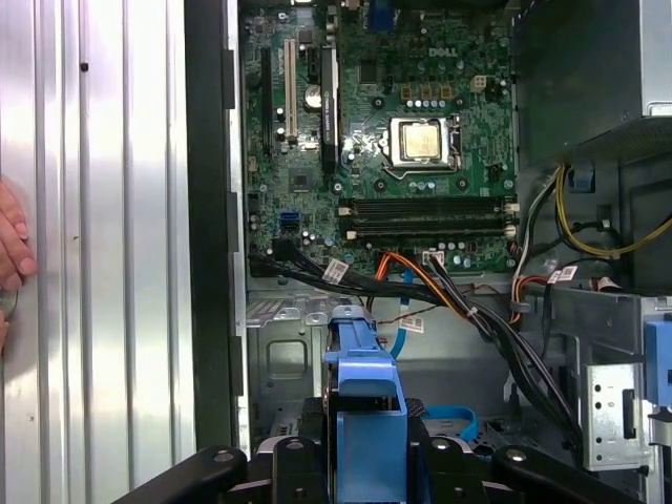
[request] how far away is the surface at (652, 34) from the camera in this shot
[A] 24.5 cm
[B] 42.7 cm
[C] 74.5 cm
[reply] [A] 24.5 cm
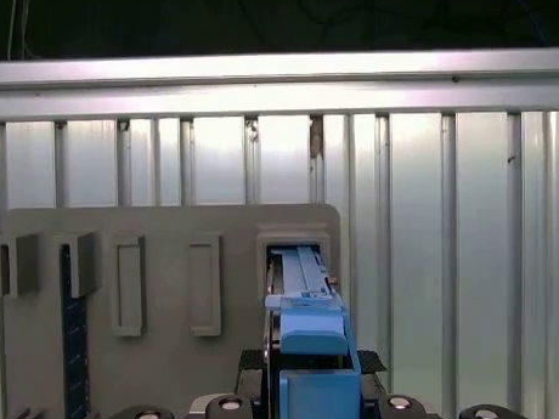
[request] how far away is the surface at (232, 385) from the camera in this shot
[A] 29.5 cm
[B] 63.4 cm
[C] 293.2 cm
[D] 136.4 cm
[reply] [A] 29.5 cm
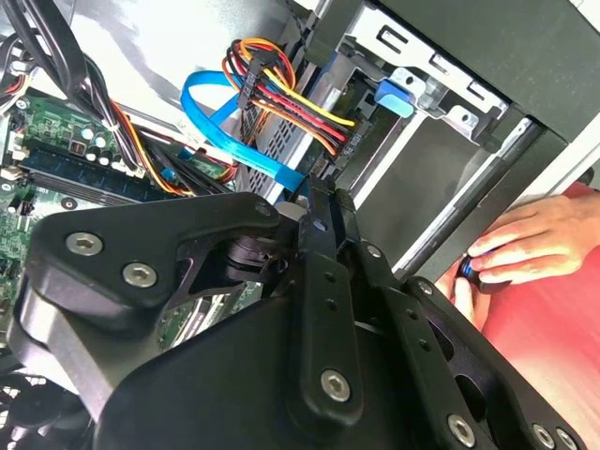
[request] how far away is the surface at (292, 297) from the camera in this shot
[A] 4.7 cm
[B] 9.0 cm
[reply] [B] 9.0 cm
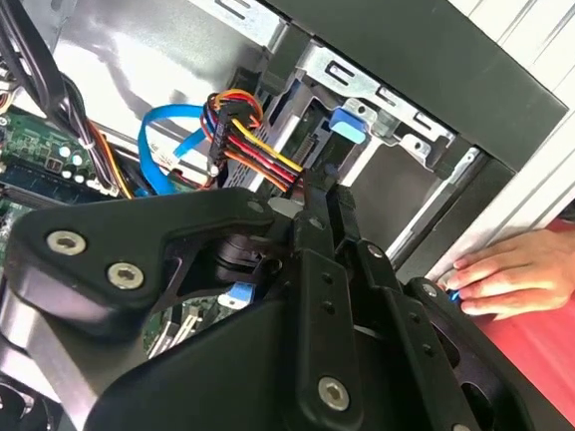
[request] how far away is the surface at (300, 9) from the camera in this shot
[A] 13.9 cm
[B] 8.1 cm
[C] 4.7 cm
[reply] [A] 13.9 cm
